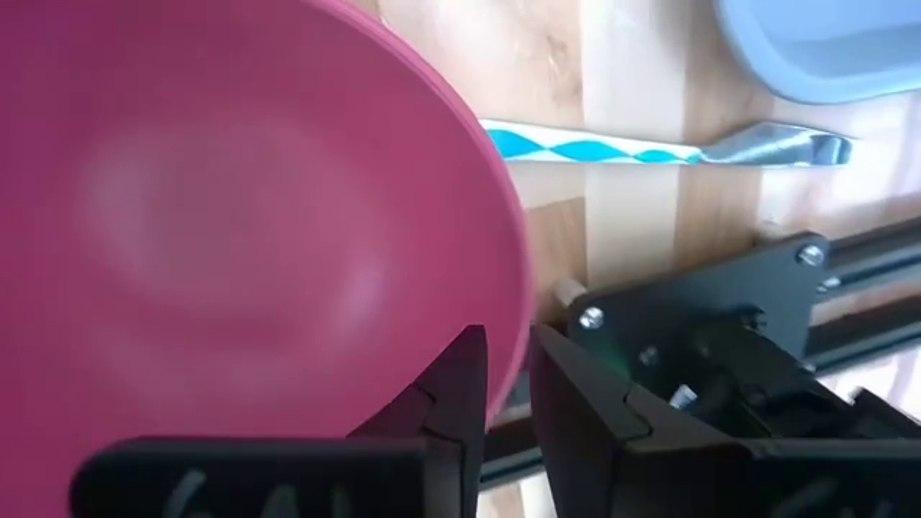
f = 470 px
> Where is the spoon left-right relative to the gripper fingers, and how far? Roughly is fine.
It's 12 centimetres to the right.
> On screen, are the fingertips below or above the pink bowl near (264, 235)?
In the image, the fingertips are below the pink bowl near (264, 235).
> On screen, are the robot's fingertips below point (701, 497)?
No.
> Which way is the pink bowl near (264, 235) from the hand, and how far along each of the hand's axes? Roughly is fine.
You'd move 8 centimetres to the left, 1 centimetre up and 6 centimetres forward.
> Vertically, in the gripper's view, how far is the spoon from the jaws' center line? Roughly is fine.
Estimate: 3 centimetres up.
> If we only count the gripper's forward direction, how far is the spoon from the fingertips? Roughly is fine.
Roughly 11 centimetres.
